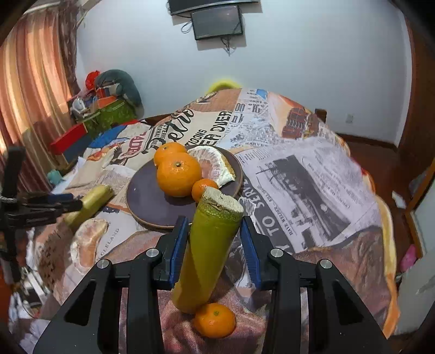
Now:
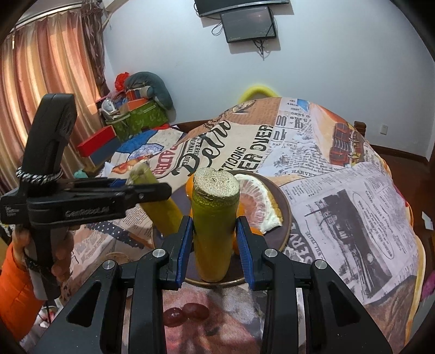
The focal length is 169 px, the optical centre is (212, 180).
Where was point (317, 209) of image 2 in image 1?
[267, 169]
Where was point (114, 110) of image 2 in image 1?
[84, 109]
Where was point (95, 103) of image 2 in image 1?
[66, 102]
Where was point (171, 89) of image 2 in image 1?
[140, 86]
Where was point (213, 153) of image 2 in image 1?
[177, 136]
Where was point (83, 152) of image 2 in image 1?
[56, 150]
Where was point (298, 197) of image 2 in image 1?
[249, 160]
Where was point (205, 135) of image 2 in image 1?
[171, 122]
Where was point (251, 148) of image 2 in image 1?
[211, 130]
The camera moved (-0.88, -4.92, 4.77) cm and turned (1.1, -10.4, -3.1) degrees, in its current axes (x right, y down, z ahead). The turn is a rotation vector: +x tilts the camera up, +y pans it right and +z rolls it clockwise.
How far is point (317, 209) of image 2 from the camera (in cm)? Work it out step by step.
Same point in image 1: (267, 169)
Lens distortion: too large to triangulate
Estimated depth ~ 20.3 cm
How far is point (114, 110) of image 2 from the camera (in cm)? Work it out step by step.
Same point in image 1: (84, 109)
Lens distortion: too large to triangulate
Estimated depth ~ 149.6 cm
